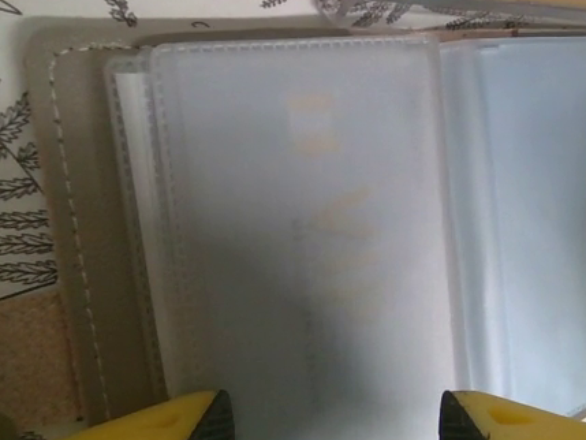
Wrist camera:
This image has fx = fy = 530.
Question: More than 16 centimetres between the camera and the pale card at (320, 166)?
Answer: no

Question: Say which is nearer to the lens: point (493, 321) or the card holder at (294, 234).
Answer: The card holder at (294, 234), by the look of it.

